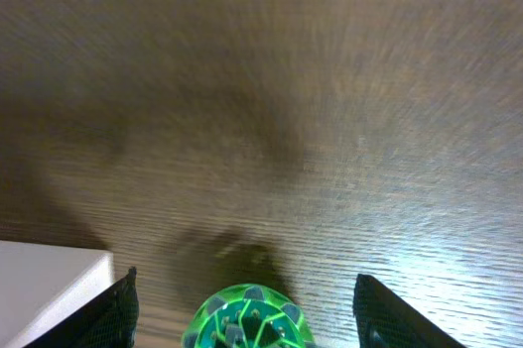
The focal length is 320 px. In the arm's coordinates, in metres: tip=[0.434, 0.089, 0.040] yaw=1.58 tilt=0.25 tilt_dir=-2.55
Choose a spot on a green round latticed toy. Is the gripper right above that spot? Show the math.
Green round latticed toy: pixel (247, 322)
Spot straight below the gripper: (252, 235)
Error right in the image ≈ 0.003 m
Error up in the image ≈ -0.018 m
Image right, in the arm's axes = (cos(yaw), sin(yaw)) = (cos(1.58), sin(1.58)) = (-0.009, 1.000)
Image up, in the arm's axes = (-sin(yaw), cos(yaw)) = (-1.000, -0.009)
Move = error right × image right + error up × image up = 0.003 × (-0.009, 1.000) + (-0.018) × (-1.000, -0.009) = (0.018, 0.003) m
New position = tip + move = (0.434, 0.089) + (0.018, 0.003) = (0.452, 0.092) m
Length of the move = √(0.018² + 0.003²) = 0.018 m
Lined up (within 0.02 m)? 0.018 < 0.02, so yes
